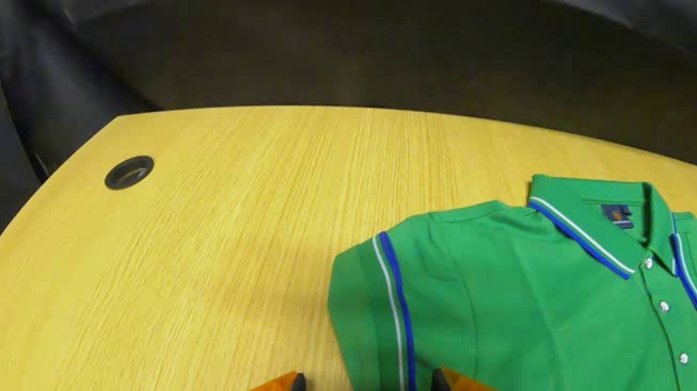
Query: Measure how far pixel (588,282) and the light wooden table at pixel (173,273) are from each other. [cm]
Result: About 27.0 centimetres
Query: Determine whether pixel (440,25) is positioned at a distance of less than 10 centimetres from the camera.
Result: No
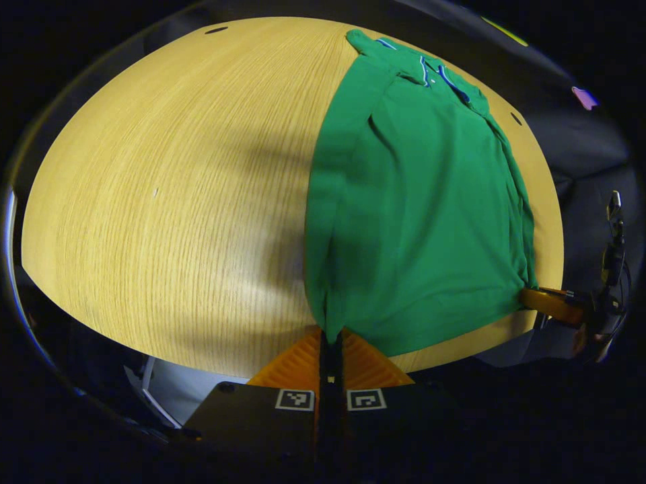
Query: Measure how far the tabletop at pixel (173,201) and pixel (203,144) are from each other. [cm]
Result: About 7.3 centimetres
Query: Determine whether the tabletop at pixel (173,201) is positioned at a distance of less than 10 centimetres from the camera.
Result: No
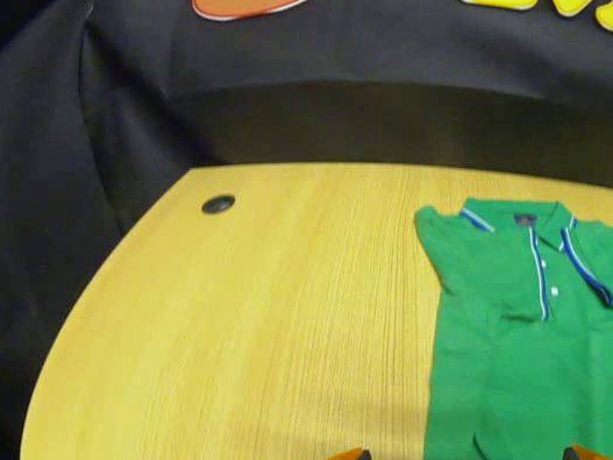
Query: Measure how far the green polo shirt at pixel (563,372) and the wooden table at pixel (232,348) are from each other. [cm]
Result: About 30.8 centimetres
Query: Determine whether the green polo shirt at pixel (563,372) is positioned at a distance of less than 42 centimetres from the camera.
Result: Yes
